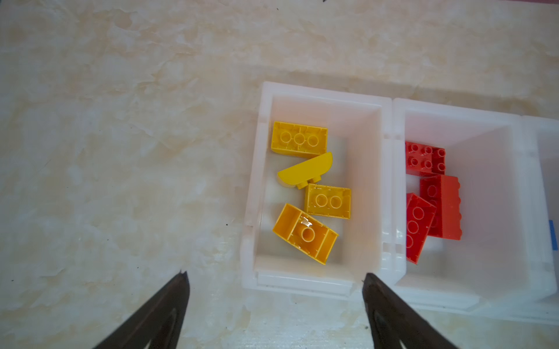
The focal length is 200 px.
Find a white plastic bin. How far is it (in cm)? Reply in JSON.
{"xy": [356, 117], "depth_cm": 20.3}
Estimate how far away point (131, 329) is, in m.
0.062
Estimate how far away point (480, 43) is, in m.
0.288
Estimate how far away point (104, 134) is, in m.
0.246
